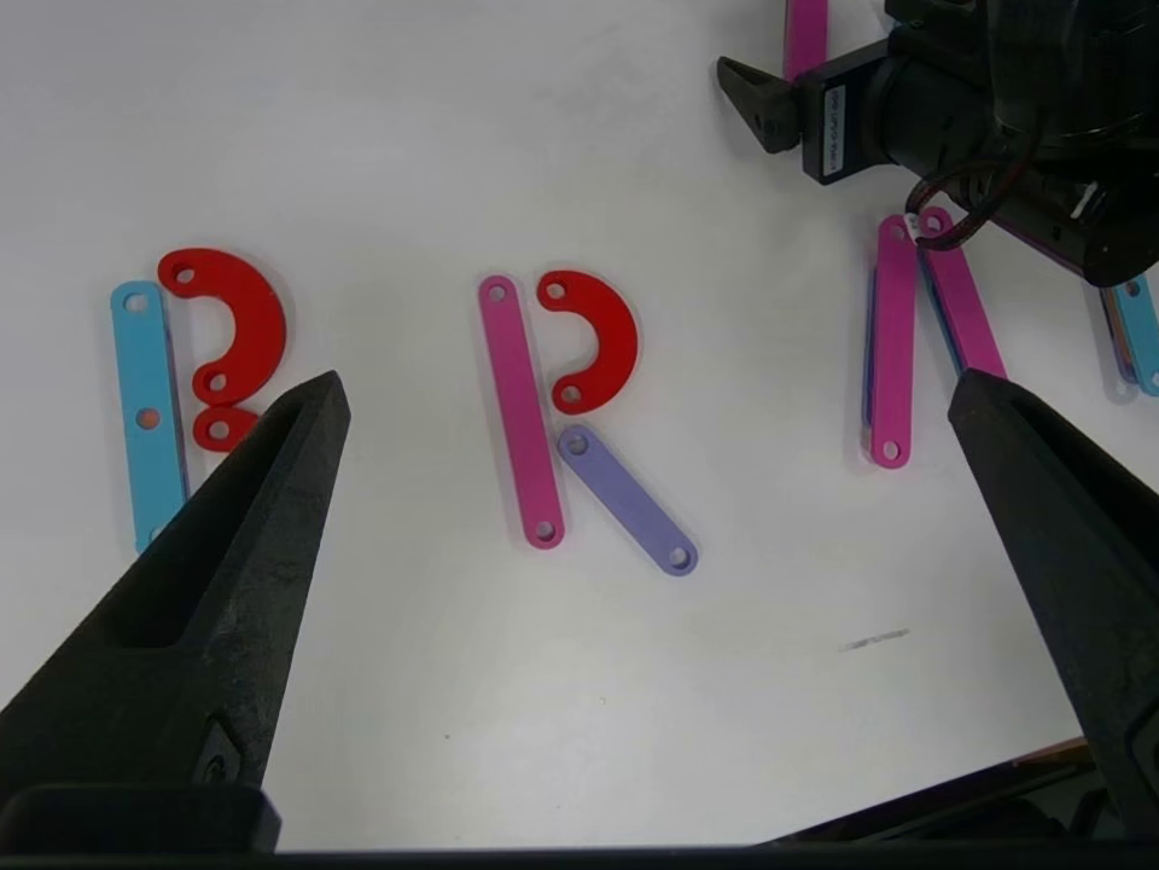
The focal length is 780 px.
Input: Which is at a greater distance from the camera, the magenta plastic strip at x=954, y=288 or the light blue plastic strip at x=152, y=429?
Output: the magenta plastic strip
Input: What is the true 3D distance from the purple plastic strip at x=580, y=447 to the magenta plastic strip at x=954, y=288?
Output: 21.2 centimeters
